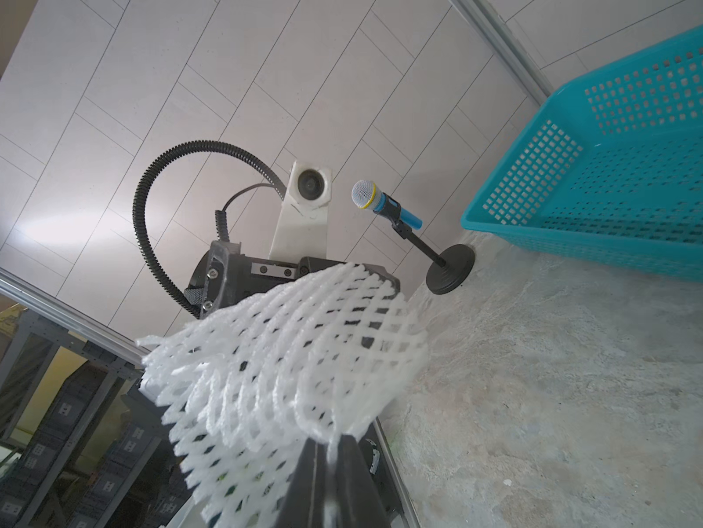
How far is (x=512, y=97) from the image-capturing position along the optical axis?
2.398ft

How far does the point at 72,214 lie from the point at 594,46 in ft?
3.563

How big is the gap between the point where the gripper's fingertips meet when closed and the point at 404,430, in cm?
47.1

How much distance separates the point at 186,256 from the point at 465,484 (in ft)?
2.248

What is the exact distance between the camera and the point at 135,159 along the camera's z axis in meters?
0.625

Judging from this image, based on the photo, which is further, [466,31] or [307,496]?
[466,31]

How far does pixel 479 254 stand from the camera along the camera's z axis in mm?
615

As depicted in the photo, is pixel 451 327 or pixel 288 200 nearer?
pixel 288 200

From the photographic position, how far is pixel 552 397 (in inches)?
14.11

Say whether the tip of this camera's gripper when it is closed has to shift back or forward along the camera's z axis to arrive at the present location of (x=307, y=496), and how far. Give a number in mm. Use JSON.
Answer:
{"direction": "back", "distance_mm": 23}

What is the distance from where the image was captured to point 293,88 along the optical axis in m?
0.652

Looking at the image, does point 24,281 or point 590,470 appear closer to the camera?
point 590,470

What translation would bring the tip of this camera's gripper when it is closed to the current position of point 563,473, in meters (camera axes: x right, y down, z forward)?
(0.222, 0.144, 0.216)

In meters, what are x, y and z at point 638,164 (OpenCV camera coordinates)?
(0.395, -0.126, 0.449)

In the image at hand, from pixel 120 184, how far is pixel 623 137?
3.064 ft

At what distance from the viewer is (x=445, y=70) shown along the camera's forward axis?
27.37 inches

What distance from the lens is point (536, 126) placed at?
1.721 feet

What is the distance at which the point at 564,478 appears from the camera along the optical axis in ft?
1.002

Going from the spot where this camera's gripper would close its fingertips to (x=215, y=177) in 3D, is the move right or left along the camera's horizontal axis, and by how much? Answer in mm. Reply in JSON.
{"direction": "left", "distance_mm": 304}

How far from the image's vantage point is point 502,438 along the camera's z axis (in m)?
0.374

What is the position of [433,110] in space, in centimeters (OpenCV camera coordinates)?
(18.4, -32.5, 71.0)

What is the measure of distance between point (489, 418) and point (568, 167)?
40.8 centimetres

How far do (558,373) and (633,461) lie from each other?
0.101 metres

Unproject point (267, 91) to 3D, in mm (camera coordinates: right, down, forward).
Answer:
(-184, -345, 644)

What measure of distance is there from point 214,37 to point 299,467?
0.764 m

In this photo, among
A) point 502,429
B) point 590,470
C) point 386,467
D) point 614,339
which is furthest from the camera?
point 386,467

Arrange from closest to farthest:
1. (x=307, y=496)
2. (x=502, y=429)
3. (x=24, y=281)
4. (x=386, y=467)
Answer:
1. (x=307, y=496)
2. (x=502, y=429)
3. (x=386, y=467)
4. (x=24, y=281)
